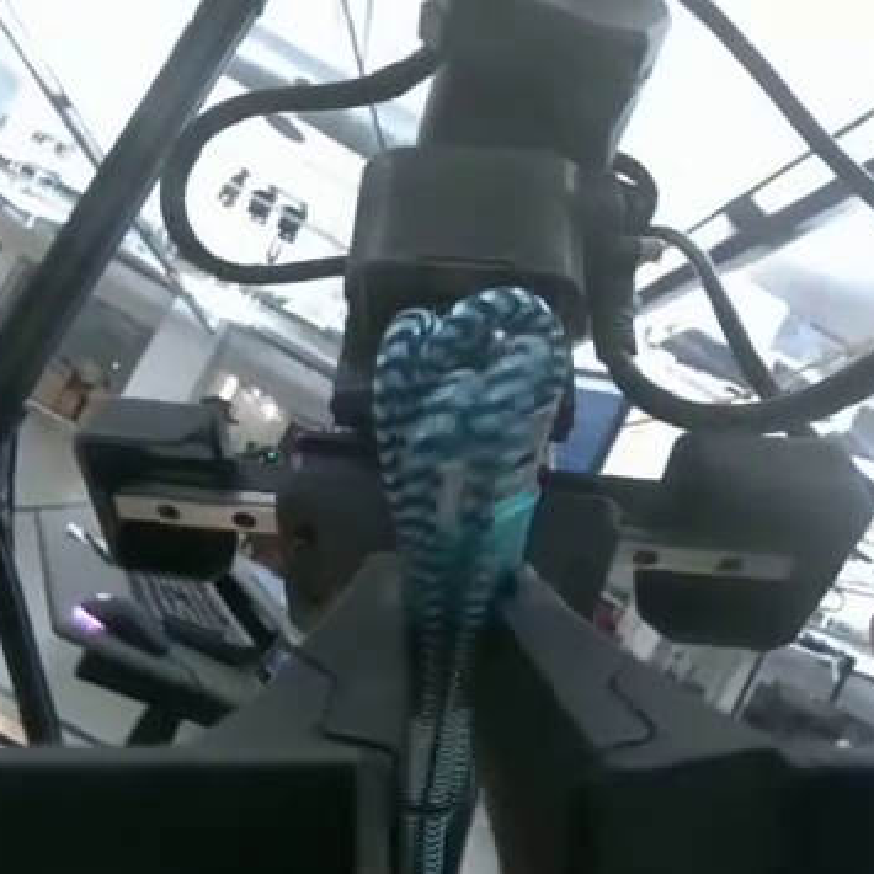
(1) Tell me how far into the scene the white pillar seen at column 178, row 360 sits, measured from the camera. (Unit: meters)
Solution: 4.597 m
